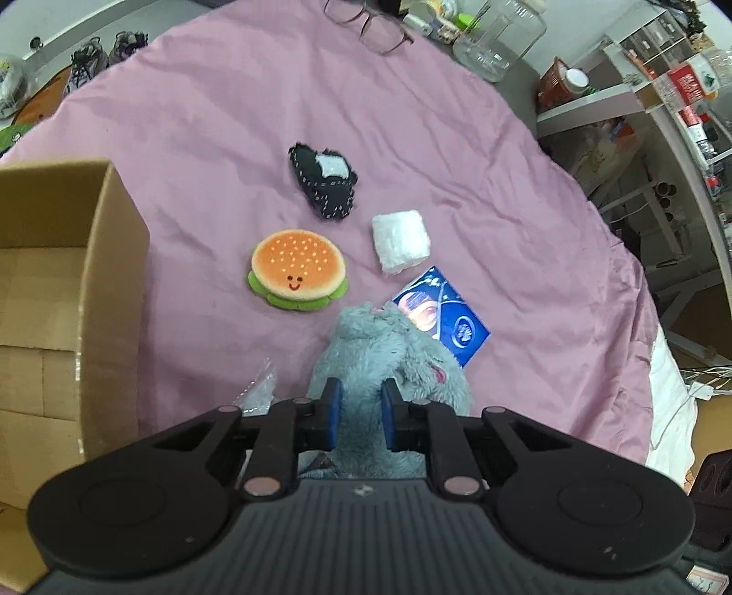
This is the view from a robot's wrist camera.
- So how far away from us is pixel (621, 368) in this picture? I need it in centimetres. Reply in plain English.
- Close to 35.2cm.
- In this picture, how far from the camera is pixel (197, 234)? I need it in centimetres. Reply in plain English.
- I'd say 21.4cm.
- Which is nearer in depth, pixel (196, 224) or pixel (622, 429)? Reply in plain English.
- The nearer one is pixel (196, 224).
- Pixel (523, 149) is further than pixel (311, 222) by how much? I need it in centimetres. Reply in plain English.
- It's 14.2cm farther away.
